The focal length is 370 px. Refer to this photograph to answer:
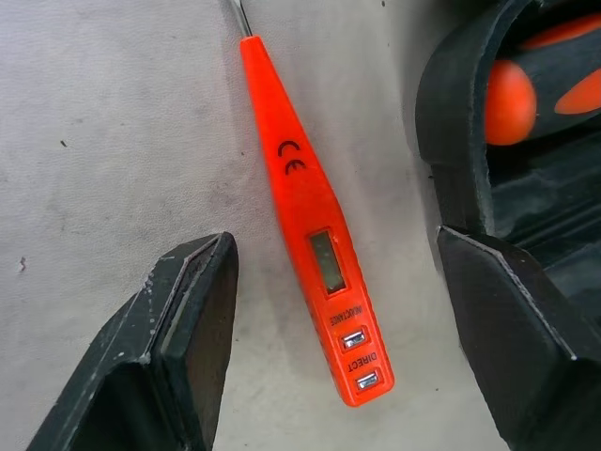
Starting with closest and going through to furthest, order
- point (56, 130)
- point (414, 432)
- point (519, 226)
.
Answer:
point (56, 130) → point (519, 226) → point (414, 432)

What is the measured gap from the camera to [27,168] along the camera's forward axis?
0.086 m

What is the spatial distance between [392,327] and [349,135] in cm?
6.6

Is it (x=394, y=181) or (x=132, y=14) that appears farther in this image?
(x=394, y=181)

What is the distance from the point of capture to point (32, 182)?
0.284 feet

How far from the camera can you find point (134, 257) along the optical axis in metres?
0.096

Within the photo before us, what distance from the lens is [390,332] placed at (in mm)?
127

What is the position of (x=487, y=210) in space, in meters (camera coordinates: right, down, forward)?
(0.046, -0.004, 0.092)

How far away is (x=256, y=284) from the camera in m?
0.108

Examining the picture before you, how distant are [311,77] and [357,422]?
0.115 metres

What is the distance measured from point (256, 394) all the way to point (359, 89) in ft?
0.320

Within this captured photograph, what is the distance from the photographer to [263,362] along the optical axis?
0.113 meters

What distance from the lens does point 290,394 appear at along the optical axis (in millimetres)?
118

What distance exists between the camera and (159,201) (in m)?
0.095

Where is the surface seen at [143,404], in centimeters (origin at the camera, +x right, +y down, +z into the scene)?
(-2.5, 2.8, 5.8)

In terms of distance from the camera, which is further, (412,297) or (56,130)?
(412,297)

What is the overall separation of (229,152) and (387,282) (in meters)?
0.066

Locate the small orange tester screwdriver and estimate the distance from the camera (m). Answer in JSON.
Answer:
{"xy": [310, 211], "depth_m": 0.100}
